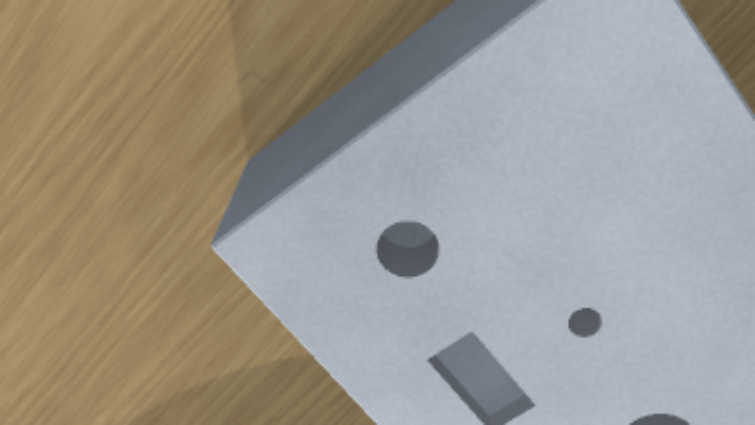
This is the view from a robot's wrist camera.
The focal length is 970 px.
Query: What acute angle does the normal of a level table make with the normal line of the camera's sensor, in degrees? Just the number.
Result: 24
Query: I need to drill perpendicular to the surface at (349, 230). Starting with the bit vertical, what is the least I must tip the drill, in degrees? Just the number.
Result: 0
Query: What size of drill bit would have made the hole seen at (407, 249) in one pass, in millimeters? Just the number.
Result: 9
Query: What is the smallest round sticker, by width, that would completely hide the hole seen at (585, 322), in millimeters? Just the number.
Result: 5
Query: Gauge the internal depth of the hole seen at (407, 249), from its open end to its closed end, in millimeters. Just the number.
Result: 10
